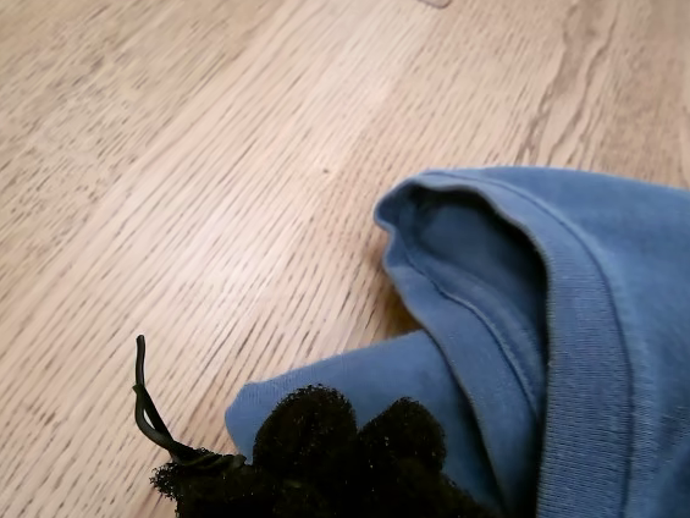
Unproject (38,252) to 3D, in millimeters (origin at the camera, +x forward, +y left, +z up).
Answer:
(149, 108, 2)

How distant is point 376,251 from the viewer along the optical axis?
0.554 feet

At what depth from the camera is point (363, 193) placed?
0.591 ft

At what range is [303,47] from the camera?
8.51 inches

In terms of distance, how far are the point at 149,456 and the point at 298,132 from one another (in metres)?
0.14

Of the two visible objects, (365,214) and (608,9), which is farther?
(608,9)

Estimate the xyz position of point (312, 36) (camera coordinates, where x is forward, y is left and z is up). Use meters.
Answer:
(0.221, 0.017, 0.115)

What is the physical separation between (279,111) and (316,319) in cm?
10.0

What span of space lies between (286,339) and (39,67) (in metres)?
0.16

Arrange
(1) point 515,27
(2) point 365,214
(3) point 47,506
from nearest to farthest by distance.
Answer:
1. (3) point 47,506
2. (2) point 365,214
3. (1) point 515,27

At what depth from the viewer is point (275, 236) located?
6.53 inches

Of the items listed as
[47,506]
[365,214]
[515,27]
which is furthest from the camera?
[515,27]

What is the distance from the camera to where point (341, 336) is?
5.99 inches

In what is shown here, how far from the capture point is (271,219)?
0.554 feet

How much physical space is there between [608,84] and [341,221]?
6.82 inches

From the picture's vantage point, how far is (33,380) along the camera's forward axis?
0.13m

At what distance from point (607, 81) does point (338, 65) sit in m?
0.15

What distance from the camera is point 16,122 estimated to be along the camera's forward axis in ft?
0.56

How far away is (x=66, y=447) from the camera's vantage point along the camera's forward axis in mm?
127

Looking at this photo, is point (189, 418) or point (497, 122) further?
point (497, 122)

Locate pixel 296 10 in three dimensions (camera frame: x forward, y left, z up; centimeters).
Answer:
(22.9, 2.6, 13.2)

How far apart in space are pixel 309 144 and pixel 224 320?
0.09m

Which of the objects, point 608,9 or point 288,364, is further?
point 608,9
